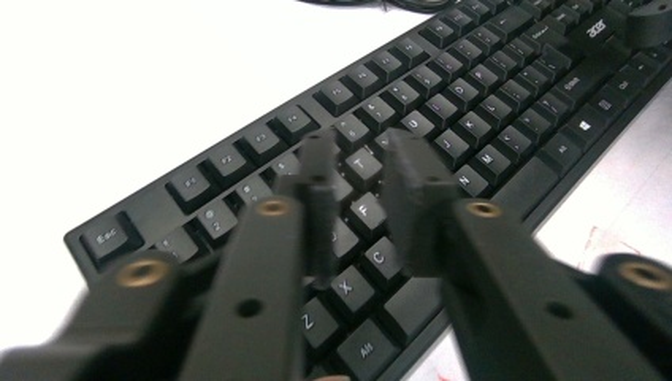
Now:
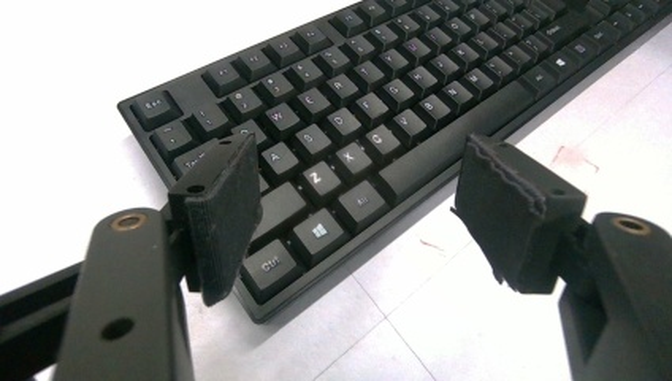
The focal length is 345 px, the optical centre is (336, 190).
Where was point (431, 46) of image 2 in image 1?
[435, 120]
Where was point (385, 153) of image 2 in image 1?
[390, 276]
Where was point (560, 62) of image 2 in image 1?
[584, 125]
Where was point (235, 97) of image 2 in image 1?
[205, 216]
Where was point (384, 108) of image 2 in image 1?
[385, 213]
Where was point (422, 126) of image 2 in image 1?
hidden
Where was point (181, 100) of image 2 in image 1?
[142, 223]
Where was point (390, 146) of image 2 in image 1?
[395, 266]
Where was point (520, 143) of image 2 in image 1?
[544, 228]
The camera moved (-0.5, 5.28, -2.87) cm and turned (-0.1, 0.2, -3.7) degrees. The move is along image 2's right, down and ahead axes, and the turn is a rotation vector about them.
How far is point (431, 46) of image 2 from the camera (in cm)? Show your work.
Match in image 1: (435, 120)
Lens distortion: small
Corrected for the turn = (435, 120) rotated by (0.1, -0.2, 3.7) degrees = (438, 126)
Parallax in y = 126 - 46 = 80 px
Pixels from centre = 126 - 190 = -64 px
Depth = (focal length * move down - pixels from centre * move ahead) / parallax = (345 * 5.28 - (-64) * (-2.87)) / 80 = (1821.6 - 183.68) / 80 = 1637.92 / 80 = 20.5 cm
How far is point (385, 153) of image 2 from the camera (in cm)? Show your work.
Match in image 1: (390, 276)
Lens distortion: small
Corrected for the turn = (390, 276) rotated by (0.1, -0.2, 3.7) degrees = (383, 279)
Parallax in y = 279 - 153 = 126 px
Pixels from centre = 279 - 190 = 89 px
Depth = (focal length * move down - pixels from centre * move ahead) / parallax = (345 * 5.28 - 89 * (-2.87)) / 126 = (1821.6 - (-255.43)) / 126 = 2077.03 / 126 = 16.5 cm
